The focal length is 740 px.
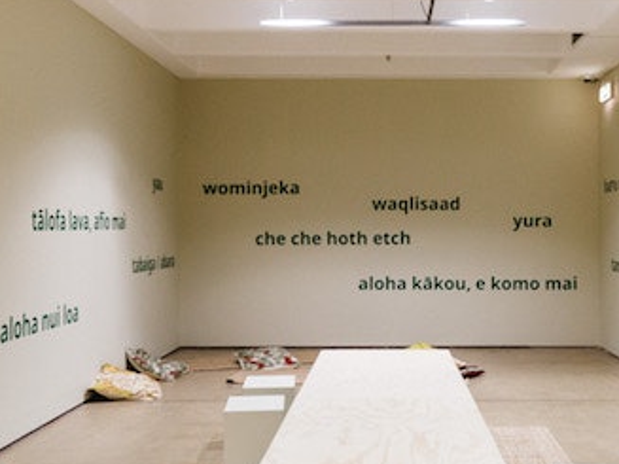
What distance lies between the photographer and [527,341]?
8459 millimetres

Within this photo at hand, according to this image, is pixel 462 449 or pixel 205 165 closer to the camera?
pixel 462 449

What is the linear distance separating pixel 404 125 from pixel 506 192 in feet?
4.68

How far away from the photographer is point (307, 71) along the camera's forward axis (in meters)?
8.24

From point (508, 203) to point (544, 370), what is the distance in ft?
7.20

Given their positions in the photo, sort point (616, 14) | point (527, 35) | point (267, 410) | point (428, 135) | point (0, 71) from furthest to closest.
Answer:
point (428, 135), point (527, 35), point (616, 14), point (0, 71), point (267, 410)

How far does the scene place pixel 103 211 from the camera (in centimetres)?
648

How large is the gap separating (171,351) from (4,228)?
3854 millimetres

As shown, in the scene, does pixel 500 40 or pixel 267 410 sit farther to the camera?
pixel 500 40

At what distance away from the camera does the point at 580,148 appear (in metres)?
8.34

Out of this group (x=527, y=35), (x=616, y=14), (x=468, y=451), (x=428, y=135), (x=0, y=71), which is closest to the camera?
(x=468, y=451)

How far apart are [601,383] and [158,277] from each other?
460cm

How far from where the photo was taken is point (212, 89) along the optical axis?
878 cm

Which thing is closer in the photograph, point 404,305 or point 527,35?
point 527,35

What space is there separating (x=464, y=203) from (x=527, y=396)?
3.07 meters

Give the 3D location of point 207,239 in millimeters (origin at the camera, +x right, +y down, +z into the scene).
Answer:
(-1155, 98, 8840)

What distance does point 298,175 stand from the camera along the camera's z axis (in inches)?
343

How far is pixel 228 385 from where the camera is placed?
6687 mm

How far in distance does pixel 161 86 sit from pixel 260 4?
85.1 inches

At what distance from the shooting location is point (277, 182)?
28.6 ft

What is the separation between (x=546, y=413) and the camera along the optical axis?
17.7 feet

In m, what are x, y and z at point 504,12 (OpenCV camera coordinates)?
(1.70, -1.89, 6.25)

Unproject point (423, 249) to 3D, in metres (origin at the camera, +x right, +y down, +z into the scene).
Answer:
(1.37, 0.21, 8.58)
